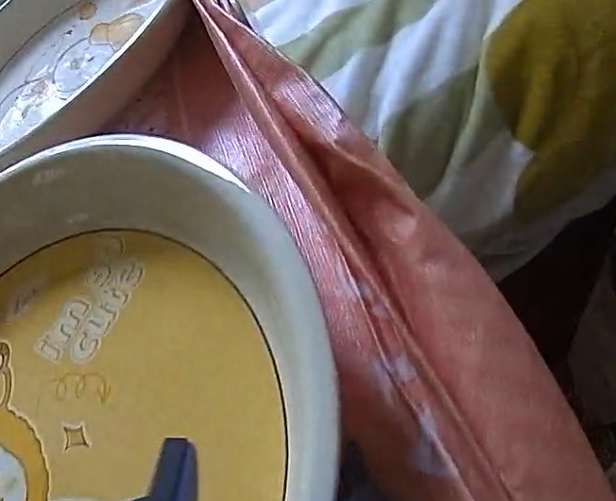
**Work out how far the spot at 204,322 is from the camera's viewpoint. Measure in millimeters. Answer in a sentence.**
The estimated depth of the spot at 204,322 from the camera is 153 mm.

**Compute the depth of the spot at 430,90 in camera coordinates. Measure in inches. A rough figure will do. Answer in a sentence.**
The distance between the lens and the spot at 430,90 is 17 in.

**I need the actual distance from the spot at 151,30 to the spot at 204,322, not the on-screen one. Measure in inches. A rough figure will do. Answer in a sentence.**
The actual distance between the spot at 151,30 and the spot at 204,322 is close to 5 in.

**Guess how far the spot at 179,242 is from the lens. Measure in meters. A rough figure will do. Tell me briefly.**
The spot at 179,242 sits 0.17 m from the camera.

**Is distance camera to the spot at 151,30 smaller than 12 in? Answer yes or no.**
yes

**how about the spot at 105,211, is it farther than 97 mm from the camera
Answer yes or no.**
yes

